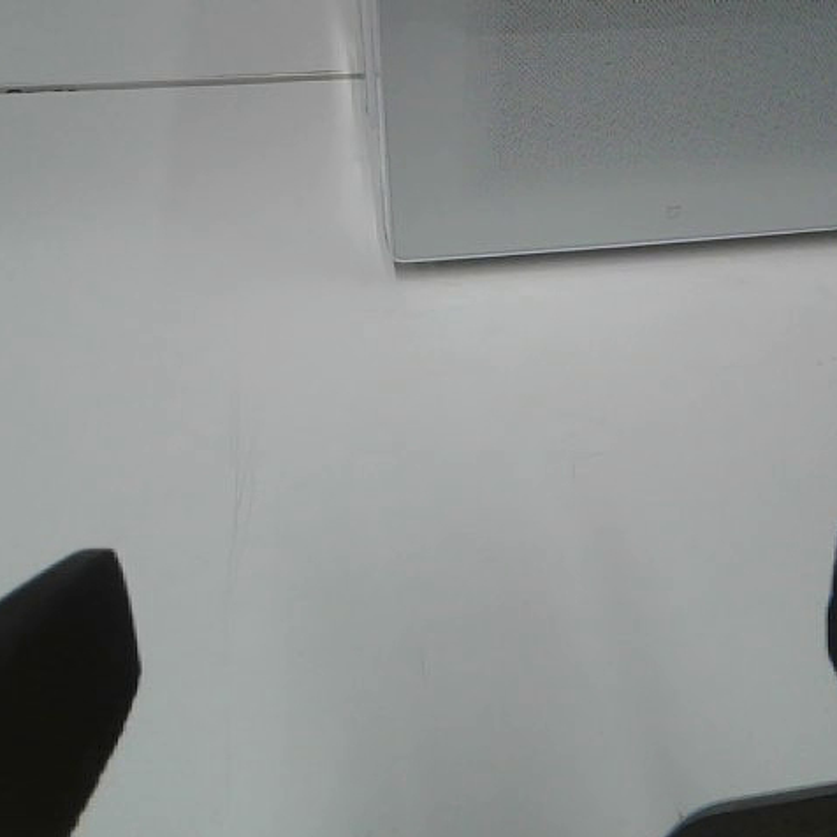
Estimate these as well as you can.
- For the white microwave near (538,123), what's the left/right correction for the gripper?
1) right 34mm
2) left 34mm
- 1)
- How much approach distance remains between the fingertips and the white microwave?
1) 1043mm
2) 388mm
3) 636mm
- 2)
